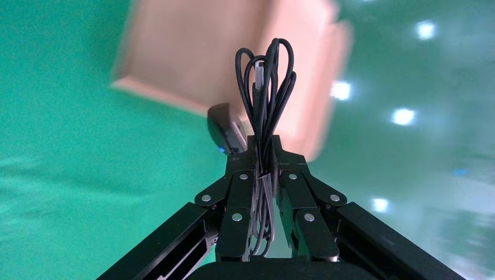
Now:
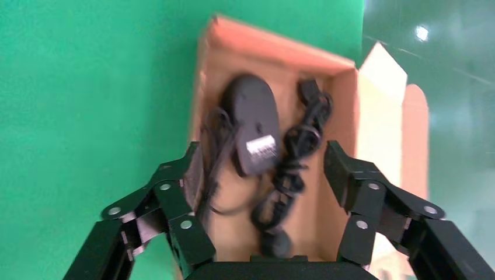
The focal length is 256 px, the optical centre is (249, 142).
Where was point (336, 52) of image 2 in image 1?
out of view
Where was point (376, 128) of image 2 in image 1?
[294, 36]
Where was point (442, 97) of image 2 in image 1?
[364, 36]
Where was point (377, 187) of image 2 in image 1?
on the gripper
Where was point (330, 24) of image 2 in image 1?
out of view
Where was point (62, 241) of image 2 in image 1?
[28, 25]
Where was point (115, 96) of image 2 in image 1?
out of view
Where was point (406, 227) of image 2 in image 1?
on the gripper
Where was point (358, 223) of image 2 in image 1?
on the gripper
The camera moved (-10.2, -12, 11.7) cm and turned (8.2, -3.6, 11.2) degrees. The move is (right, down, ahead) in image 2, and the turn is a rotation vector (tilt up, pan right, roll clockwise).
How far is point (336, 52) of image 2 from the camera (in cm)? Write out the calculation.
Same point in image 1: out of view, so can't triangulate
Depth ≈ 34.5 cm
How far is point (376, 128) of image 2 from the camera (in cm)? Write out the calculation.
Same point in image 1: (294, 36)
Lens distortion: small
With the camera's turn undone = (294, 36) rotated by (-8.2, 3.6, -11.2) degrees = (291, 68)
Shift in x = 291 - 376 = -85 px
Pixels from centre = 291 - 249 = 42 px
Depth = (focal length · move right - pixels from centre · move ahead) / shift = (256 · (-10.2) - 42 · 11.7) / (-85) = (-2611.2 - 491.4) / (-85) = -3102.6 / (-85) = 36.5 cm
